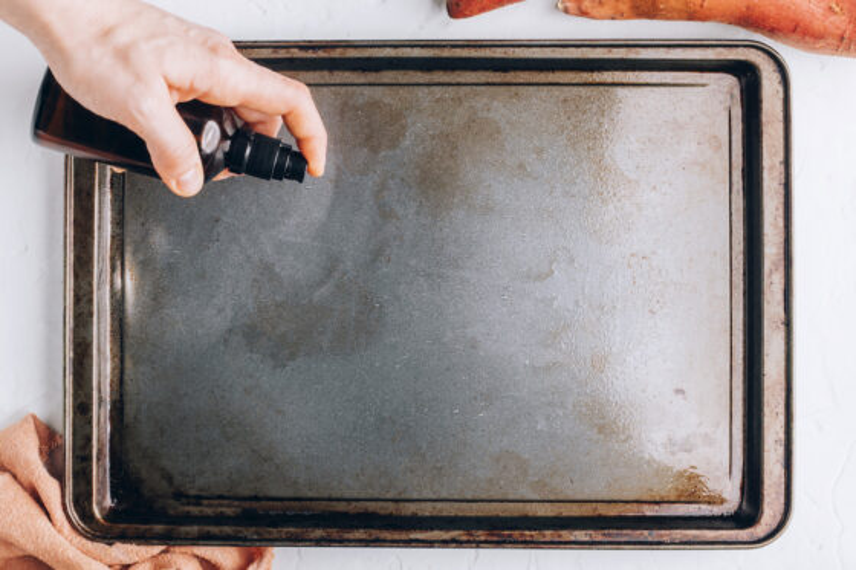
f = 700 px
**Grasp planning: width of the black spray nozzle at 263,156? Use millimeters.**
Around 21 mm.

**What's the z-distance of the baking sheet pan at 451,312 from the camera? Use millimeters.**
Around 446 mm.

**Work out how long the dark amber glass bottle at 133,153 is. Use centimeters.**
Around 14.2 cm.

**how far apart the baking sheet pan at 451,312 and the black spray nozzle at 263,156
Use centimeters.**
Around 16.2 cm.

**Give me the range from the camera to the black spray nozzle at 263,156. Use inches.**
Around 13.6 in.

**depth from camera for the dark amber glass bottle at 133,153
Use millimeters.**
Around 362 mm.

